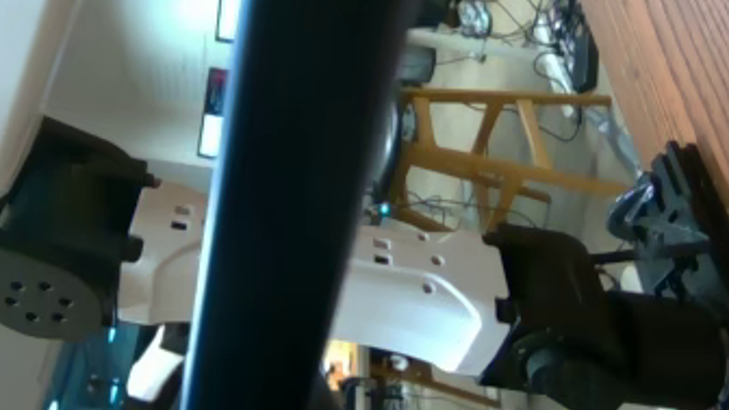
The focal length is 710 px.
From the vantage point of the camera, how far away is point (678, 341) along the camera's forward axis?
0.413 m

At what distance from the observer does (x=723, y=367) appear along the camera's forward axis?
1.357 ft

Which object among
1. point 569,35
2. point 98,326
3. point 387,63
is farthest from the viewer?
point 569,35

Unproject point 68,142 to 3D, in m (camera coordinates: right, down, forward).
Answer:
(-0.154, -0.032, 0.350)

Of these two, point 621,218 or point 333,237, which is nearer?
point 333,237

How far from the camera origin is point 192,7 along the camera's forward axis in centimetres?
377.4

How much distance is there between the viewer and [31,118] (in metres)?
0.280

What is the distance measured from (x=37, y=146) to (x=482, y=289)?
0.240m

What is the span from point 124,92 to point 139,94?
93 millimetres

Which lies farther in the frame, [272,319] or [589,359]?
[589,359]

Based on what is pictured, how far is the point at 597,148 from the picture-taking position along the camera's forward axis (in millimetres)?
2506

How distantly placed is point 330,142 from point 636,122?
1.872 ft

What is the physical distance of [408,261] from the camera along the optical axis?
1.246ft

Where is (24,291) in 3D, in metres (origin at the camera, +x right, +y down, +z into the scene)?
(-0.159, 0.041, 0.317)

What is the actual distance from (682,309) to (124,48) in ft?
12.925

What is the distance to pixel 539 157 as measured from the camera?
2.496m

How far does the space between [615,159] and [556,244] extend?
209.5 cm

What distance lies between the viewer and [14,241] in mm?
307

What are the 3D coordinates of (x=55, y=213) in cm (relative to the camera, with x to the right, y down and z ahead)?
(-14.9, 0.5, 32.7)

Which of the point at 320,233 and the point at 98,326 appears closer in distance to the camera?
the point at 320,233

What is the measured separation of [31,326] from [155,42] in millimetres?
3849

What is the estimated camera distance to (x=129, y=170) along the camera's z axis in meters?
0.367

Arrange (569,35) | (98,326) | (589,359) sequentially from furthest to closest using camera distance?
1. (569,35)
2. (589,359)
3. (98,326)
